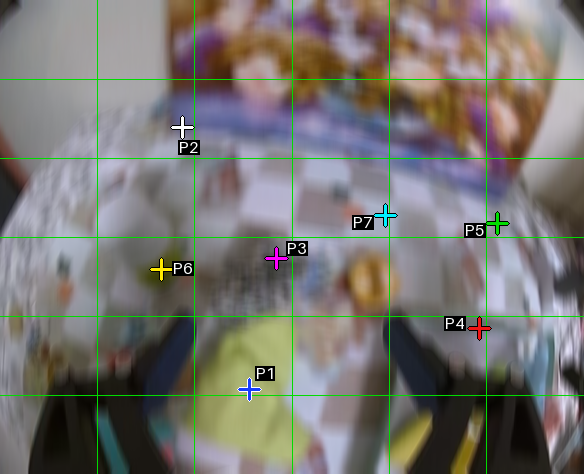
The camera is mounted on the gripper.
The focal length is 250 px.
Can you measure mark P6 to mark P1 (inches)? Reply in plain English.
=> About 5.2 inches.
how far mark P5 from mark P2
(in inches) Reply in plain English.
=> The distance is about 21.7 inches.
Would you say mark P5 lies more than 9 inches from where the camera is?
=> yep
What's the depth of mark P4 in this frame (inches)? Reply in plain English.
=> 7.9 inches, roughly.
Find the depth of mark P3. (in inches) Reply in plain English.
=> 8.3 inches from the camera.
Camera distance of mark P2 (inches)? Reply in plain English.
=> Somewhere near 13.9 inches.
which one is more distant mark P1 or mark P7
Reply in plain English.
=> Mark P7, I'd say.
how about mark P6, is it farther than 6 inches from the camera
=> yep
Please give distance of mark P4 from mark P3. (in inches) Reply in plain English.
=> Best guess: 9.4 inches.
